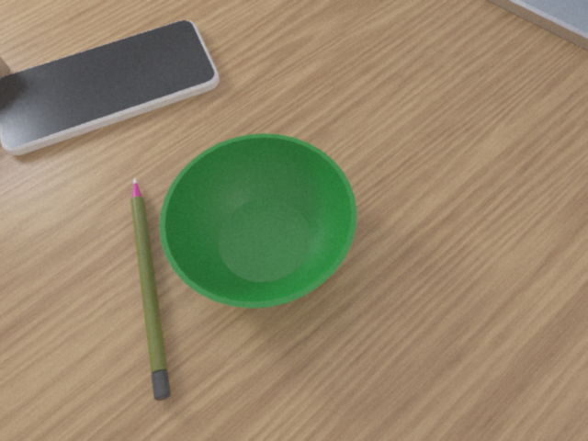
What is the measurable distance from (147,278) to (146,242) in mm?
24

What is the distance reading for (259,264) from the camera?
0.873 feet

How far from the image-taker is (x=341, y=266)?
0.267 meters

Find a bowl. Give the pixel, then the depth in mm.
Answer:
(258, 220), 279 mm

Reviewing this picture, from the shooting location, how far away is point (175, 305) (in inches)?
10.27

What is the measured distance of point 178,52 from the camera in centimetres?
34.4

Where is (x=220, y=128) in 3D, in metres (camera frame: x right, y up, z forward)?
(-0.051, 0.064, 0.319)

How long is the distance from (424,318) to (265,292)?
0.286ft

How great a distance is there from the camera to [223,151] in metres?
0.269

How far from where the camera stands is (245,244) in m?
0.272

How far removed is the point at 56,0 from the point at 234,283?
12.28 inches

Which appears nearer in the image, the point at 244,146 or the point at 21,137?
the point at 244,146

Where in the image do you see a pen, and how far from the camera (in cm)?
(150, 298), 25.5 cm

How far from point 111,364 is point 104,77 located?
0.206 meters

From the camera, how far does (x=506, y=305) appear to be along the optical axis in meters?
0.252

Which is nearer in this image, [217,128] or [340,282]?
[340,282]

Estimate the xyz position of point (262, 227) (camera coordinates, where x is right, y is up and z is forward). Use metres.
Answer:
(-0.019, -0.004, 0.277)

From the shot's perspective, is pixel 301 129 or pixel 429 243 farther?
pixel 301 129

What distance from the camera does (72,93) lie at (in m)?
0.330
